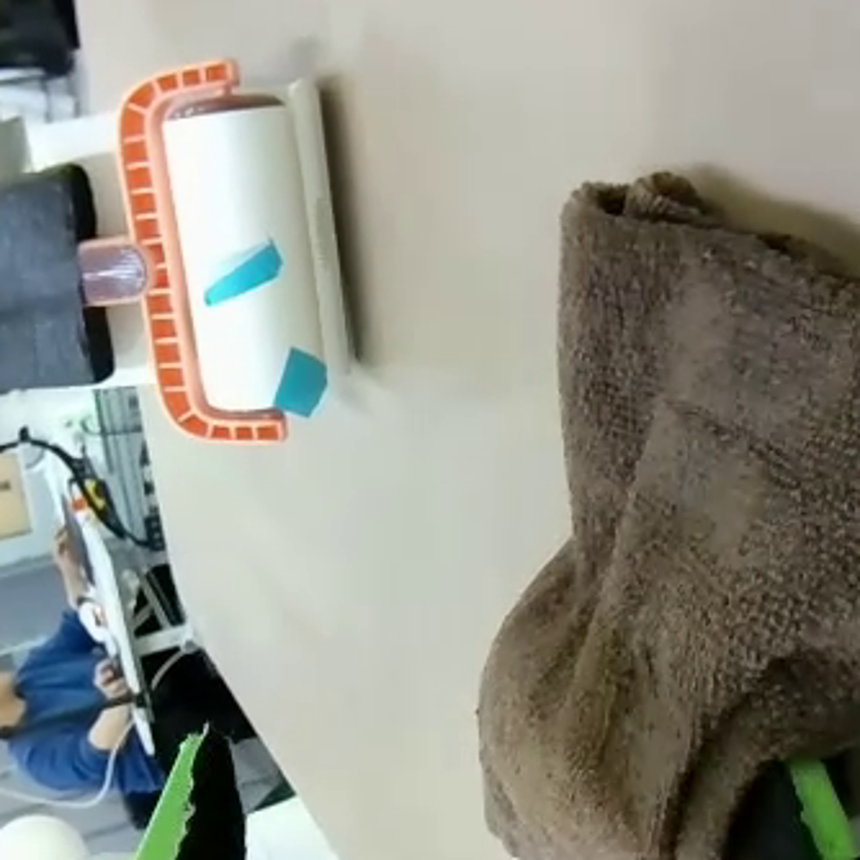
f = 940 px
The estimated width of the white roller near [233, 158] is 41 mm.
The distance of the white roller near [233, 158] from the brown cloth near [835, 511] is about 219 mm.
Based on the photo, the length of the white roller near [233, 158] is estimated at 99 mm.
